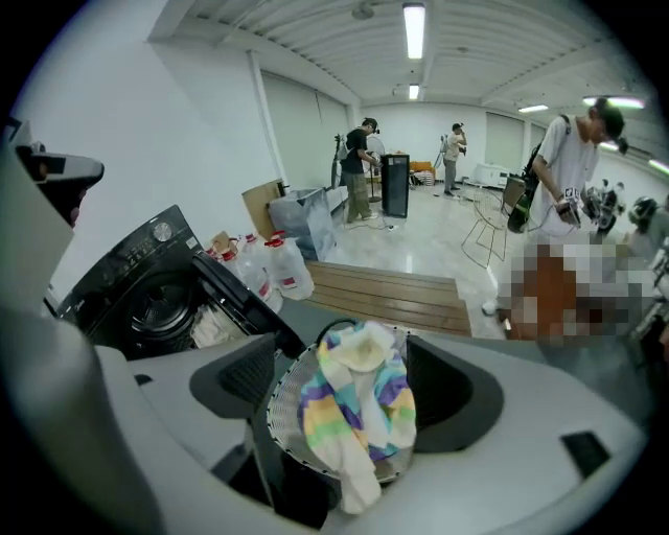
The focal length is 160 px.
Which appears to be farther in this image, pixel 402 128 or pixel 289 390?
pixel 402 128

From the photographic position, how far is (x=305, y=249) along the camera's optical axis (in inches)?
68.45

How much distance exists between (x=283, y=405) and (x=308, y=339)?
38.8cm

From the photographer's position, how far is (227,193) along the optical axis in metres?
1.188

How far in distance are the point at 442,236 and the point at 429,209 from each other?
1.081m

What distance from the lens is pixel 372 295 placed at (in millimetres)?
1208

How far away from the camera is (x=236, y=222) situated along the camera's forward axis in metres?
1.329

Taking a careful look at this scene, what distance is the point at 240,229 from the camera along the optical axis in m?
1.386

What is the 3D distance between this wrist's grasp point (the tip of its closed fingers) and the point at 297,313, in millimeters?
794

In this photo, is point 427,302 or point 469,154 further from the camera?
point 469,154

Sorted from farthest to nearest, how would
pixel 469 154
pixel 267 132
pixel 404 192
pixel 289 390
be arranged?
pixel 469 154 → pixel 404 192 → pixel 267 132 → pixel 289 390

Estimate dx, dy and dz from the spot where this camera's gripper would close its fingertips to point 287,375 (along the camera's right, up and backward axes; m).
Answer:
(-0.118, -0.231, -0.229)

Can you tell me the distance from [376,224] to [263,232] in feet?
5.606

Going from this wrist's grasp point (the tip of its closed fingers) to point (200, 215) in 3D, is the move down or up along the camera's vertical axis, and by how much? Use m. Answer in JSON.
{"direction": "up", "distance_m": 0.422}

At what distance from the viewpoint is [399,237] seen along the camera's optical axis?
206.3 cm

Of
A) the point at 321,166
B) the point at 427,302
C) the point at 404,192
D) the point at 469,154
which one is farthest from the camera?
the point at 469,154

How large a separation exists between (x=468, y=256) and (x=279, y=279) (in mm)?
2004

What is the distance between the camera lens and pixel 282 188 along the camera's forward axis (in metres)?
1.667

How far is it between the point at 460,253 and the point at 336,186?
1.949m

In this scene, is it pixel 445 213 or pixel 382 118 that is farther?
pixel 382 118

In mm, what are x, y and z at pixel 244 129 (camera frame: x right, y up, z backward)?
(-941, 1332, -1159)

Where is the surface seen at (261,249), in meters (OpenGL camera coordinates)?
(-0.579, 0.098, -1.128)

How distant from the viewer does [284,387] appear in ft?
1.056

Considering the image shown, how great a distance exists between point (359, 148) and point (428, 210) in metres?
1.738

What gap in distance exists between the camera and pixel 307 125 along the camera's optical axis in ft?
7.359

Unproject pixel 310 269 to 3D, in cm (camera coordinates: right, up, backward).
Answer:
(-27.8, -7.2, -159.6)

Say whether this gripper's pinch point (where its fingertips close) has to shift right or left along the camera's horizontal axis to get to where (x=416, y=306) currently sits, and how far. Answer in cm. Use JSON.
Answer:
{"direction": "right", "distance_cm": 56.9}
